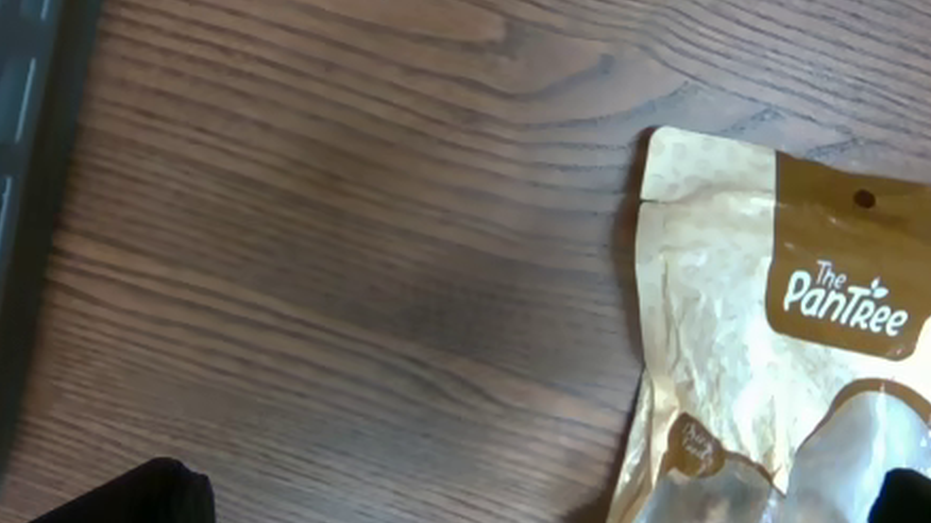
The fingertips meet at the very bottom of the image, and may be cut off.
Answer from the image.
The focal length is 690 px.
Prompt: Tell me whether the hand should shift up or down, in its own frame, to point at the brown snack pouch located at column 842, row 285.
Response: Down.

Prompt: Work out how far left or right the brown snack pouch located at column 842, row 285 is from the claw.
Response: Right by 4.1 inches.

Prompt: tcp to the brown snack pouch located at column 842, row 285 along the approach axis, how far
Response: Roughly 5.1 inches.

